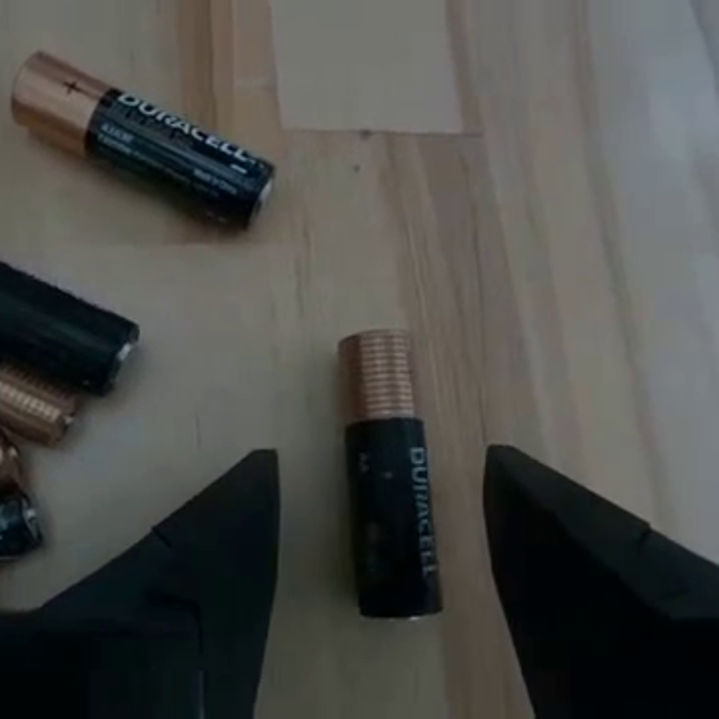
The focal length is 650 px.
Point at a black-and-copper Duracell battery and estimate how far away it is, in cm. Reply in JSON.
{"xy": [70, 108], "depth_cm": 11.6}
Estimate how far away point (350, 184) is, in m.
0.136
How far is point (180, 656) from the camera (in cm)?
5.5
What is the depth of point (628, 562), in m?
0.066
